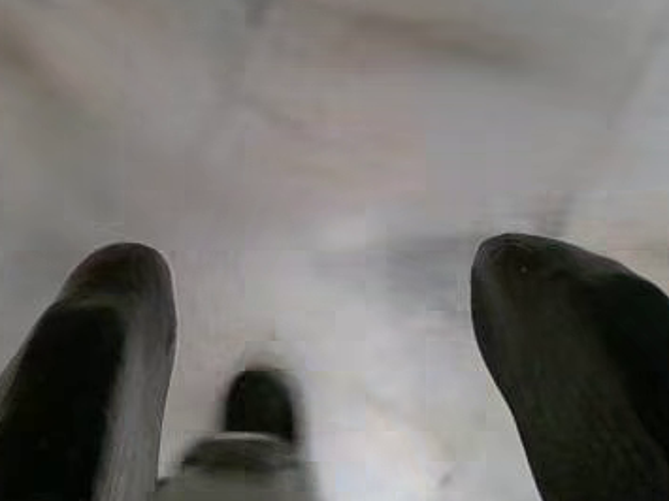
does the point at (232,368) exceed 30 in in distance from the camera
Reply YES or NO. NO
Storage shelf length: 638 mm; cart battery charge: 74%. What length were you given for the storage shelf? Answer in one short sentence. The storage shelf is 638 mm long.
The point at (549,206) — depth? Roughly 27.5 in.
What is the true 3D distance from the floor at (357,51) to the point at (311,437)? Roughly 13.6 in in a straight line.
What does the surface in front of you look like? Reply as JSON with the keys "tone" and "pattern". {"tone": "pale grey", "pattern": "faint, blurry darker streaks"}
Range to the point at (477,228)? 27.0 in, roughly.
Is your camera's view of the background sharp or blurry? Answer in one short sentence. The background is blurry.
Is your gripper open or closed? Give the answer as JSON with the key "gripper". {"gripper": "open"}
